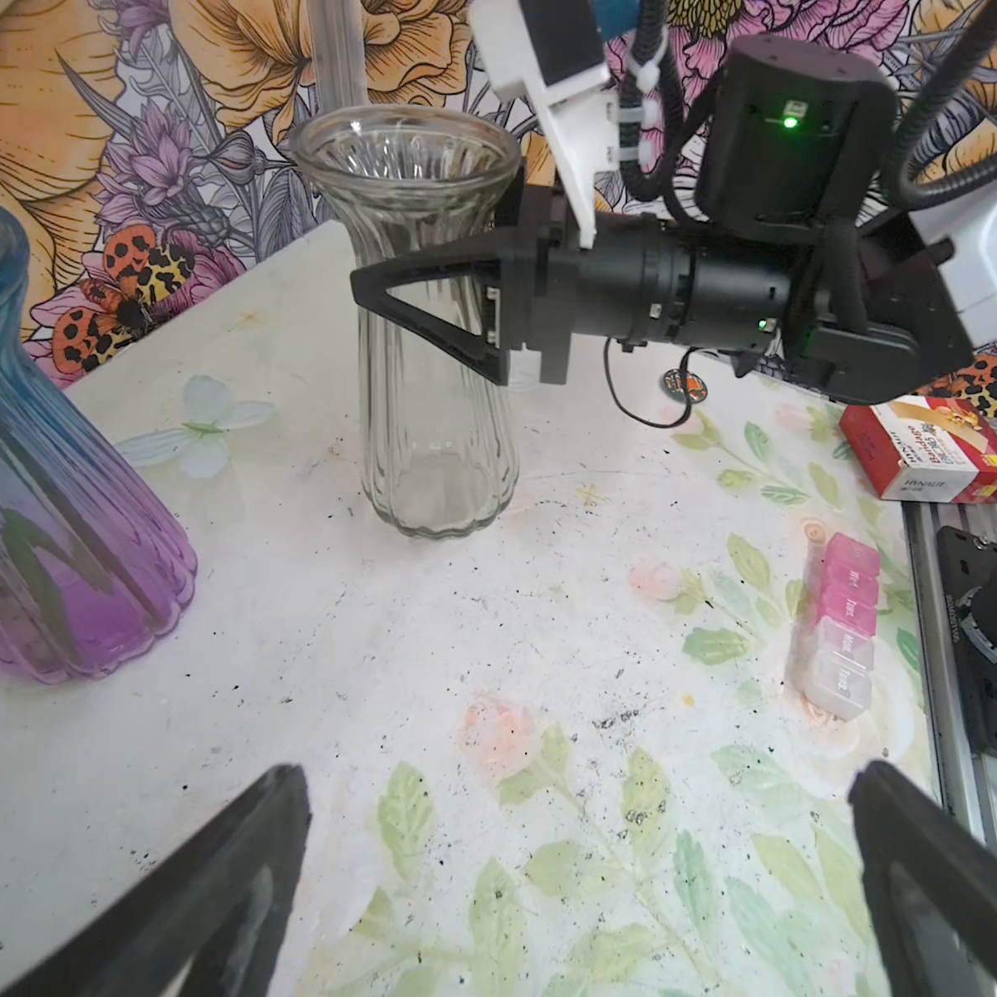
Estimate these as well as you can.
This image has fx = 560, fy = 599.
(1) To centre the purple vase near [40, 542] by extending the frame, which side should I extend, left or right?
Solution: left
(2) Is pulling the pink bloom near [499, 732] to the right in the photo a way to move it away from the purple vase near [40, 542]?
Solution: yes
